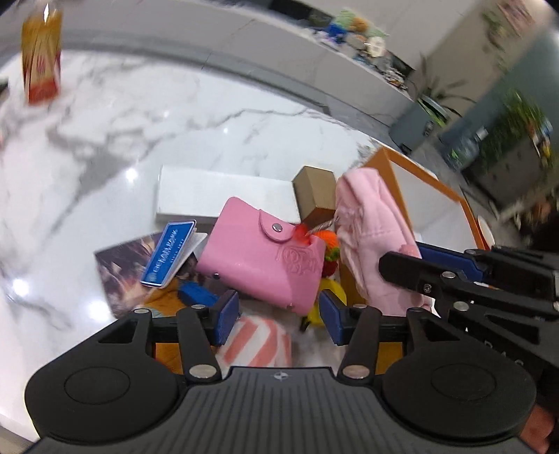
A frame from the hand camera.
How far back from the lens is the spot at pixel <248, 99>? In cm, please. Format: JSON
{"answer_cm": 39.0}
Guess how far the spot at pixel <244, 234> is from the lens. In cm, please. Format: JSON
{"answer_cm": 20.5}
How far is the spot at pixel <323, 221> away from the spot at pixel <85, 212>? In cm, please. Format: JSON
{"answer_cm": 25.2}
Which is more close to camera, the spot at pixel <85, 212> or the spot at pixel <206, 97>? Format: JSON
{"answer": "spot at pixel <85, 212>"}
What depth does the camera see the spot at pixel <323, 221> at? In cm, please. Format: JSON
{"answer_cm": 28.4}
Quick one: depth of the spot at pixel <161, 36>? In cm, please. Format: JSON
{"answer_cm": 101.3}
